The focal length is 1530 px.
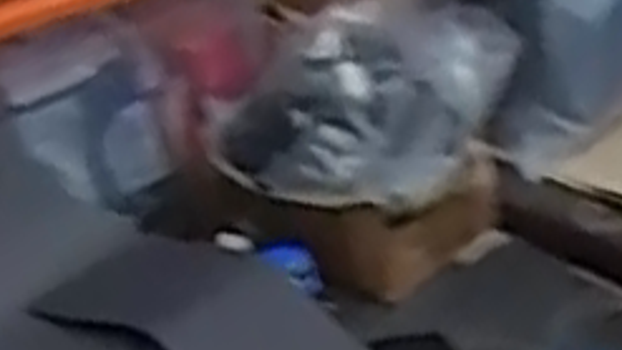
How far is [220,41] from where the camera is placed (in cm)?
100.9

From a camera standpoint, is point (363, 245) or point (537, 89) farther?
point (537, 89)

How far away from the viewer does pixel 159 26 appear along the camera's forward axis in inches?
37.49

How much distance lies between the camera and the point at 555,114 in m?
1.000

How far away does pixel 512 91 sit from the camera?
100.8cm

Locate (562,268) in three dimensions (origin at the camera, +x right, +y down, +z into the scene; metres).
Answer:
(0.155, 0.057, 0.956)

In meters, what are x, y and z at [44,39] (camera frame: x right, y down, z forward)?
(-0.158, -0.080, 0.896)

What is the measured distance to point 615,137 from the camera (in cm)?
106.2

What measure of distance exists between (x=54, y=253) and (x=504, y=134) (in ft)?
1.014

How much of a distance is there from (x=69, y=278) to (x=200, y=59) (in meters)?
0.196

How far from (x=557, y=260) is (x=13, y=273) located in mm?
337

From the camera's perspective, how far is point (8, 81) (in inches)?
35.34

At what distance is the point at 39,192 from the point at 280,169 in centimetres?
14.8

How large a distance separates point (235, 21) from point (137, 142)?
0.109 m

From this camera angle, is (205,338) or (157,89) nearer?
(205,338)

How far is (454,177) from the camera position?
2.956 ft

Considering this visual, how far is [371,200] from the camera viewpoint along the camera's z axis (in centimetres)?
88.8

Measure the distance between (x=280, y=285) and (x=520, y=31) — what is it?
24.7 cm

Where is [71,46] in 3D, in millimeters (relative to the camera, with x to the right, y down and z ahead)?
(-143, -77, 908)

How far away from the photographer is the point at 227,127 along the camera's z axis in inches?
37.76

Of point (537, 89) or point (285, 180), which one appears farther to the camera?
point (537, 89)
